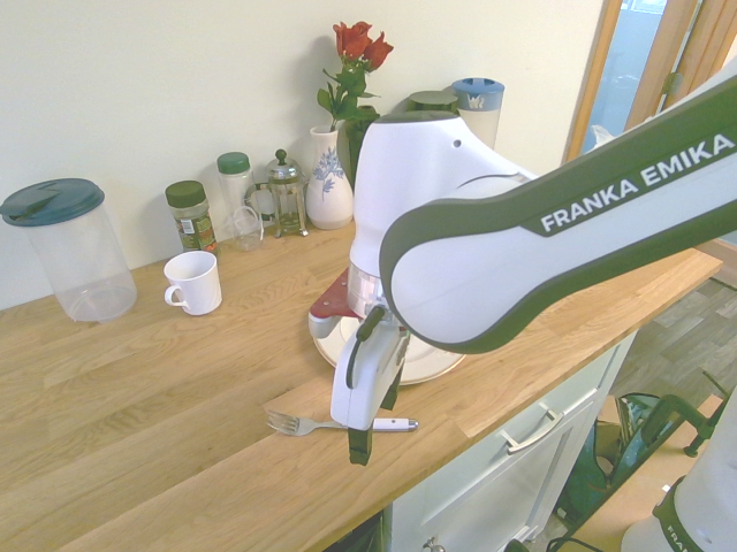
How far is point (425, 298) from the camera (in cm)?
26.3
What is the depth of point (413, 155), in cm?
33.3
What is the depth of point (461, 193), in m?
0.30
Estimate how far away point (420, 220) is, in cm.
26.8
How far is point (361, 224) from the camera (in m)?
0.38
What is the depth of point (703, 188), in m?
0.20
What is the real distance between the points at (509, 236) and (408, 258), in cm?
5.9
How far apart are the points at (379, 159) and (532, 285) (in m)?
0.16
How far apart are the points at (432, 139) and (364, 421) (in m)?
0.23
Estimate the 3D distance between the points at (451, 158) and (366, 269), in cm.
11.5
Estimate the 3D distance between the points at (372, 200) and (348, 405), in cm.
17.1
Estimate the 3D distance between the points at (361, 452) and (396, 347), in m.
0.13
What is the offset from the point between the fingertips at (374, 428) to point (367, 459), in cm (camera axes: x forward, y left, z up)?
-4.6, 0.8, -1.7
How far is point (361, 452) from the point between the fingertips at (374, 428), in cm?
5.2
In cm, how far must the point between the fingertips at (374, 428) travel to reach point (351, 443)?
5.8
